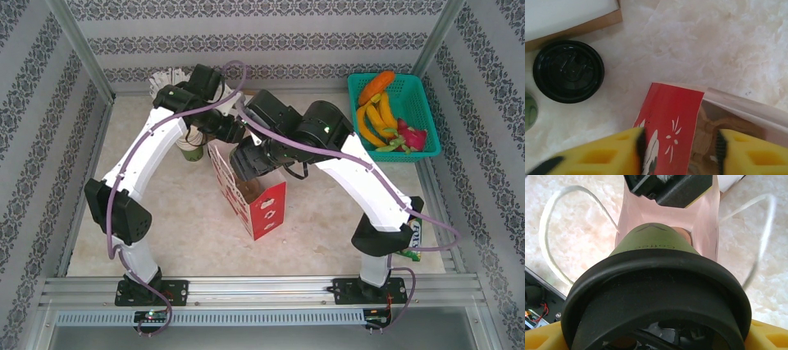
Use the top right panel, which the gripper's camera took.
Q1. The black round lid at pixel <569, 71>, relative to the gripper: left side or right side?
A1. left

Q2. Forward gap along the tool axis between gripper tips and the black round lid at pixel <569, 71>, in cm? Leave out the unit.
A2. 18.1

